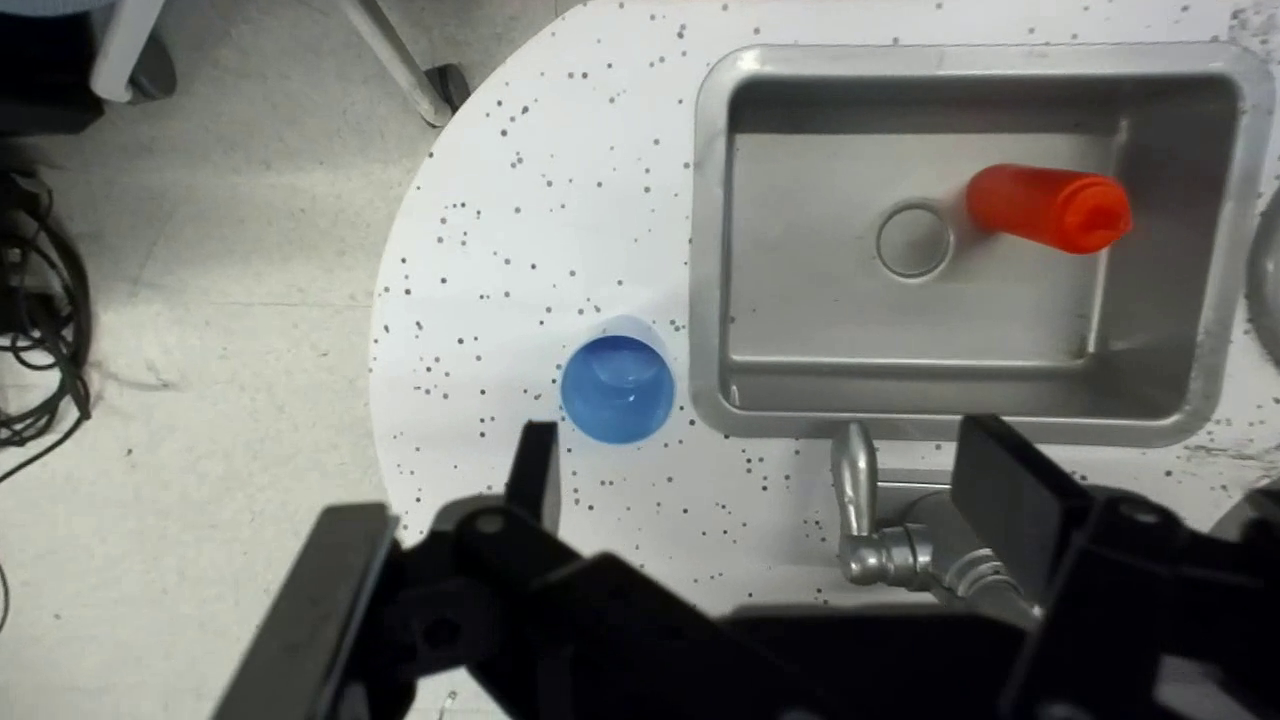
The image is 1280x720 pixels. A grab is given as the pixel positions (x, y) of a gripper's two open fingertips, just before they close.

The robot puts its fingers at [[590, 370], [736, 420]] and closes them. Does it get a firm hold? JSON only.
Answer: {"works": false, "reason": "finger_hits_object"}

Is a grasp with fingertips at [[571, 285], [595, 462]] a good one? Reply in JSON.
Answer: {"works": true}

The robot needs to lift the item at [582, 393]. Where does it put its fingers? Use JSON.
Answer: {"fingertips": [[552, 345], [695, 403]]}

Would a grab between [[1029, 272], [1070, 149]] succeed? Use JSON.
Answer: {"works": true}

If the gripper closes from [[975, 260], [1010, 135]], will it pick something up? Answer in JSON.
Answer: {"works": false, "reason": "slips"}

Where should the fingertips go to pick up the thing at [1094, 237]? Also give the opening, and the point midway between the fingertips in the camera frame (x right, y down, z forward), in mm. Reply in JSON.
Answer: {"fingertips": [[974, 243], [1131, 165]], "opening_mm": 75, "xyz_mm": [189, -71, 337]}

